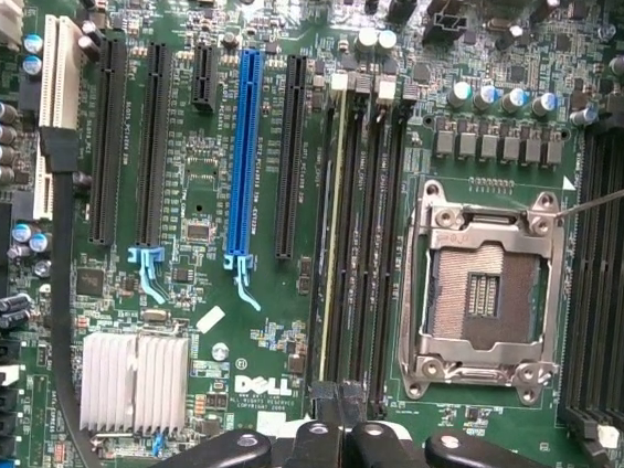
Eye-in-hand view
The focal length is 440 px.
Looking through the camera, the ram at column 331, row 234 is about 175 mm away.
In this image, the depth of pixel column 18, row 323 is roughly 190 mm.
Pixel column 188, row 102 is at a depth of 200 mm.
